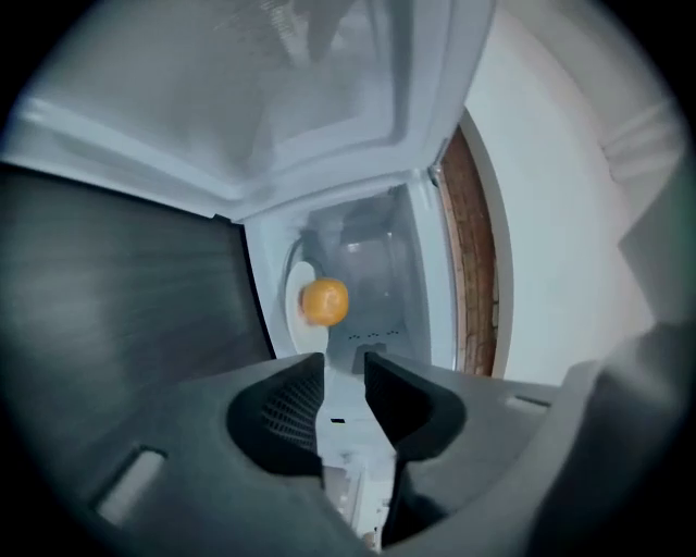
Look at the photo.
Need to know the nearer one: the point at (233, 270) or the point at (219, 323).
The closer one is the point at (219, 323).
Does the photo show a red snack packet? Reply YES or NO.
NO.
